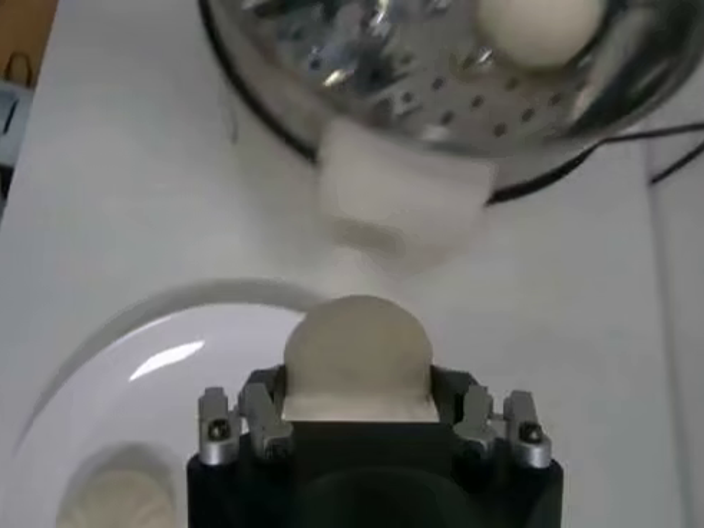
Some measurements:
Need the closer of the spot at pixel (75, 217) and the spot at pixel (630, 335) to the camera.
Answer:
spot at pixel (75, 217)
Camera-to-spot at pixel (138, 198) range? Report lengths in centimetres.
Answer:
39.7
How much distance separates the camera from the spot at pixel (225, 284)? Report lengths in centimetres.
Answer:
39.4
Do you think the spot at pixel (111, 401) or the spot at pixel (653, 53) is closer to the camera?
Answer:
spot at pixel (653, 53)
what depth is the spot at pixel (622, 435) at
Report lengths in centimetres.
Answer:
42.5
